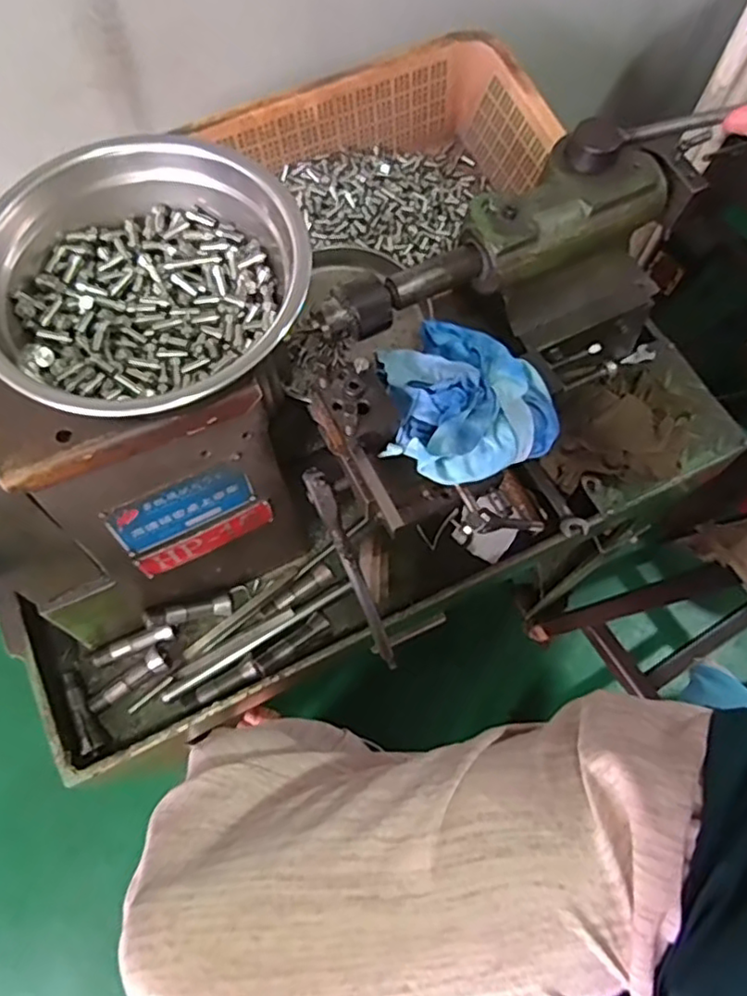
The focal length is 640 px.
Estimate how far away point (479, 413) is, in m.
0.405
